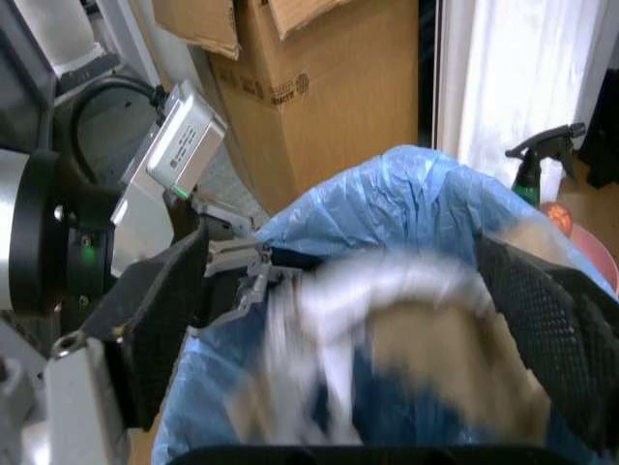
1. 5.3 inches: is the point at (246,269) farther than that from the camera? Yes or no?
Yes
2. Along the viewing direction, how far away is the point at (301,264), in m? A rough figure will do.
Around 0.25 meters
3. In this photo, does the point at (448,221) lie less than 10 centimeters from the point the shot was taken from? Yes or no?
No
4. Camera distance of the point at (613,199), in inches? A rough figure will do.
Around 25 inches
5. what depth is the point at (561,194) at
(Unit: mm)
Around 681 millimeters
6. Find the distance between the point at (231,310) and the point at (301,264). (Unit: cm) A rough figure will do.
Around 7 centimeters
